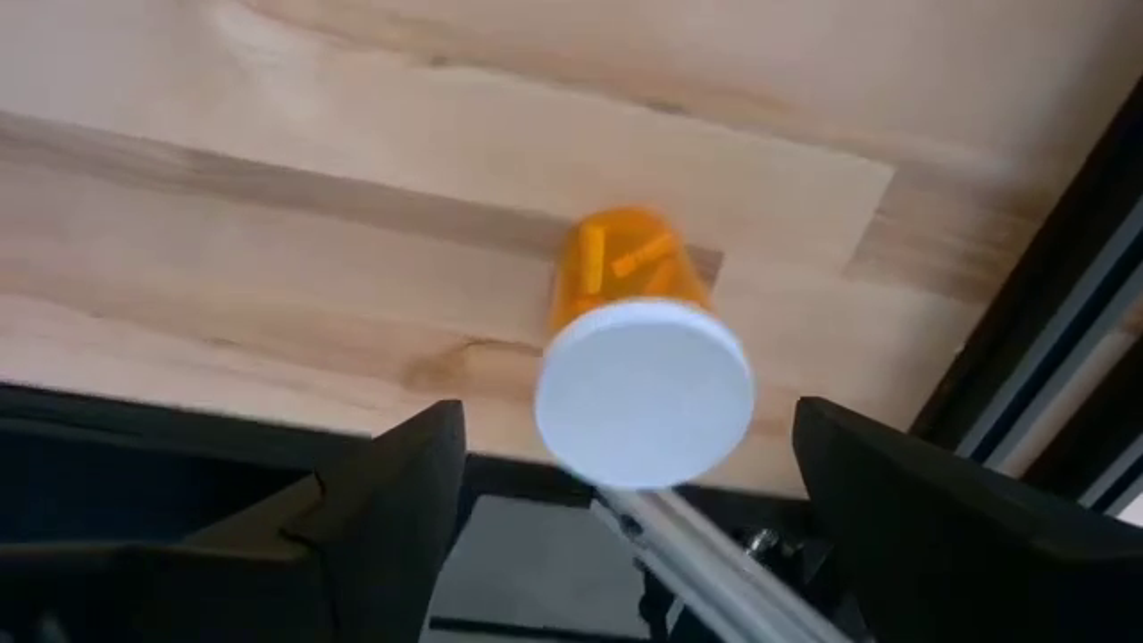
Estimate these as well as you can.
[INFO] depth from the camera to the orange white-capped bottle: 11.5 cm.
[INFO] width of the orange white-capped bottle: 3.8 cm.
